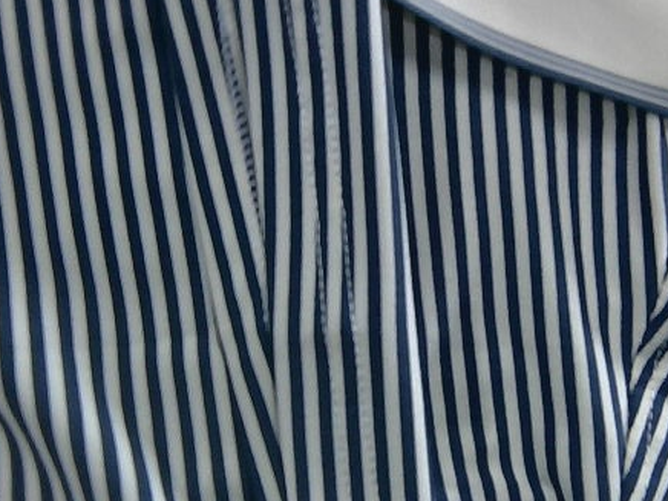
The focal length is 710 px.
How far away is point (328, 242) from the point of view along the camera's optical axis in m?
0.157

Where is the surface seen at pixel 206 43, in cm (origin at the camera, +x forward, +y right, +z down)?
(17.0, -2.9, -4.8)

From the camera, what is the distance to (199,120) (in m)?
0.169

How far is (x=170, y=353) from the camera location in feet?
0.555

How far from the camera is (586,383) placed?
0.168 meters

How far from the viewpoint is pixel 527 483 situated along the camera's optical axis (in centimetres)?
16.8

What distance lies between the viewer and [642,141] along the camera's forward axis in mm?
170

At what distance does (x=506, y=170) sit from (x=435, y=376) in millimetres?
53

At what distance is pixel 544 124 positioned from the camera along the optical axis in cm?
17.1

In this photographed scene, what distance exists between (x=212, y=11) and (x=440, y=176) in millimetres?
66

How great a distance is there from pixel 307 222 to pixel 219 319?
0.104ft

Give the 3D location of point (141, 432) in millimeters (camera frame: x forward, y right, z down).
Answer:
(168, -45, 43)

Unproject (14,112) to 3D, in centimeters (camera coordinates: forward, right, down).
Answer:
(17.1, -7.3, -3.2)

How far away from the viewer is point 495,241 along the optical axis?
168 millimetres

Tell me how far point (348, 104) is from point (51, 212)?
0.240 feet

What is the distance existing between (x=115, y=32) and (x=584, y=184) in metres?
0.117

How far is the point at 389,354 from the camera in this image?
0.154m

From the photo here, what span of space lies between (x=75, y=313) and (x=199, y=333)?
0.095ft
